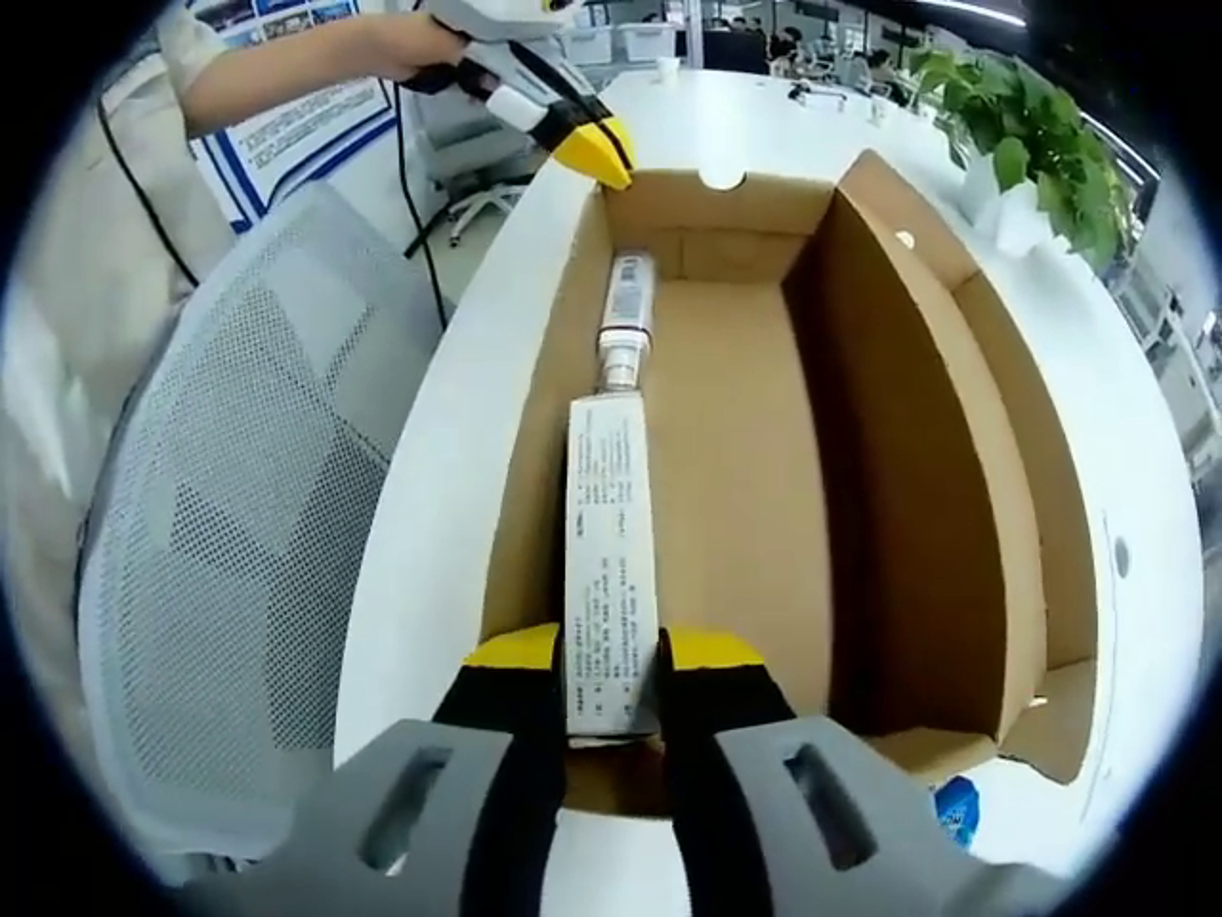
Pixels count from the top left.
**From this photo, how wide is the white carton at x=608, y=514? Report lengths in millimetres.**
26 mm

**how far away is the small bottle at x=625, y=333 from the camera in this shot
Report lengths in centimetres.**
21.2 cm

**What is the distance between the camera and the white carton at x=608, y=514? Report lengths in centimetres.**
12.3 cm

